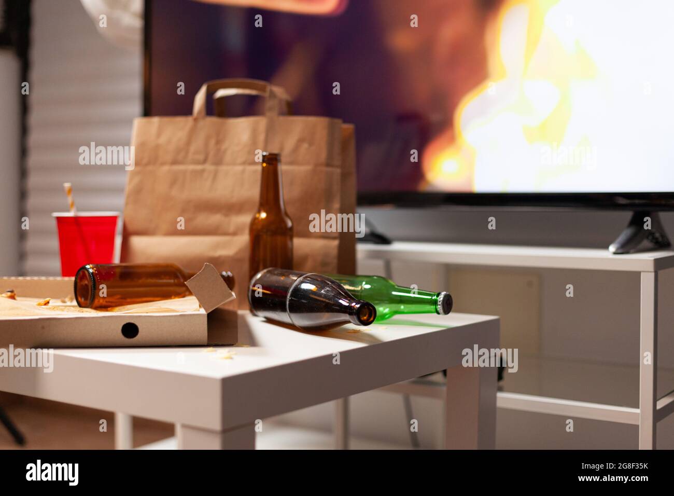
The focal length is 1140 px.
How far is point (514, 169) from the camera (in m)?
1.96
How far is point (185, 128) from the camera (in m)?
1.76
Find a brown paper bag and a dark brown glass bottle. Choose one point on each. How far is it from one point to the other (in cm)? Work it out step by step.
Brown paper bag: pixel (226, 179), depth ≈ 174.7 cm
Dark brown glass bottle: pixel (132, 283), depth ≈ 148.5 cm
Gap across the image ≈ 18.0 cm
Depth gap = 174.7 - 148.5 = 26.2 cm
Total distance = sqrt(gap across the image^2 + depth gap^2) = sqrt(18.0^2 + 26.2^2) = 31.8 cm
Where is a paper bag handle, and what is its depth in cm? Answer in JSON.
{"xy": [242, 90], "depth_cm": 185.2}
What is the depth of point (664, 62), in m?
1.81
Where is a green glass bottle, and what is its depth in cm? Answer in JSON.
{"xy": [393, 295], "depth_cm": 147.6}
